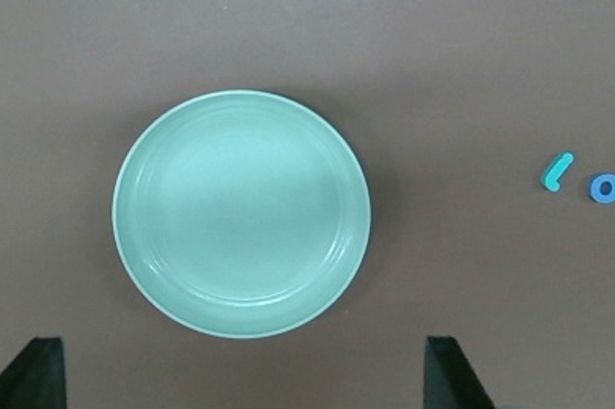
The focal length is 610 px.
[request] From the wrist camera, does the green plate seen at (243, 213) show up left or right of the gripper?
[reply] left
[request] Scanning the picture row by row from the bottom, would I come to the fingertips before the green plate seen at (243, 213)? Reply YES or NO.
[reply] YES
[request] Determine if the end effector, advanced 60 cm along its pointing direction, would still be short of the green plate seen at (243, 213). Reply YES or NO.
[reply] NO
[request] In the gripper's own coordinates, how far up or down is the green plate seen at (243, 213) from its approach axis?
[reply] down: 4.1 cm
